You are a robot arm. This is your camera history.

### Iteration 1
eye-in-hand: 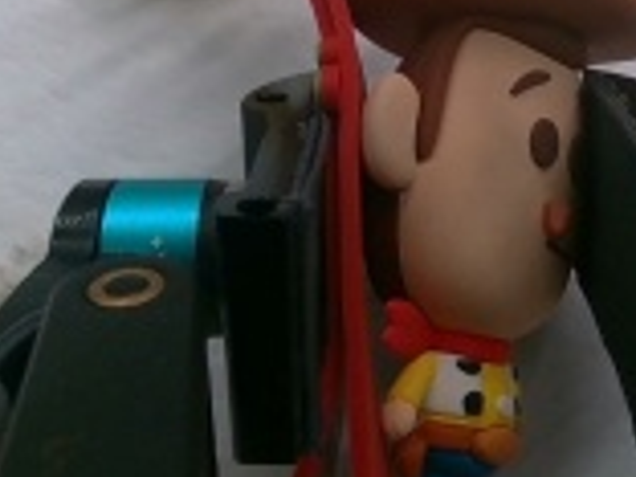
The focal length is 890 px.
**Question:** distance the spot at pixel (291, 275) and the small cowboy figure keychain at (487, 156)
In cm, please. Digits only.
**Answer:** 2.6


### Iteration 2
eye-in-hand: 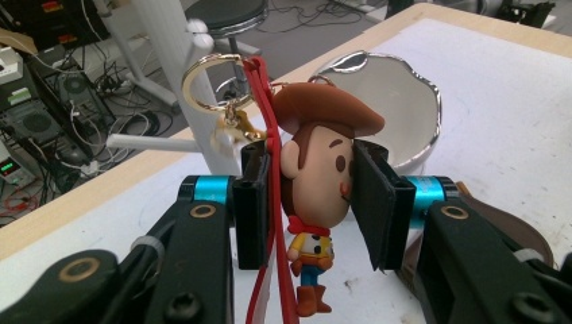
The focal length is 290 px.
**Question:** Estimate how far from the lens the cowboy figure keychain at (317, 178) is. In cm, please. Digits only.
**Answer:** 10.3

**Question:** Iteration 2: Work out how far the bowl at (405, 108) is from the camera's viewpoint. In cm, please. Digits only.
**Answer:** 30.6

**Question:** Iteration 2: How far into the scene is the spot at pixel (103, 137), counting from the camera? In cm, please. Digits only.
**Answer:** 140.3

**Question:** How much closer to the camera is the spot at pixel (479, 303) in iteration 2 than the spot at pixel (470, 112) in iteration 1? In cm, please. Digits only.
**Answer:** 4.0

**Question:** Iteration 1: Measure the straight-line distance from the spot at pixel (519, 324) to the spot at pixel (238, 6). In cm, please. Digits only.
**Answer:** 6.8

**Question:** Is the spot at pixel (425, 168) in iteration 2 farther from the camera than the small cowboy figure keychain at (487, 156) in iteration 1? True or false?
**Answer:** True.

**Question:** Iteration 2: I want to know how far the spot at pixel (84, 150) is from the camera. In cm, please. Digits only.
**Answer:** 128.1

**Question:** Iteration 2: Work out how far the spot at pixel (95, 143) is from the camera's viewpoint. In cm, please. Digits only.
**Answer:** 136.4

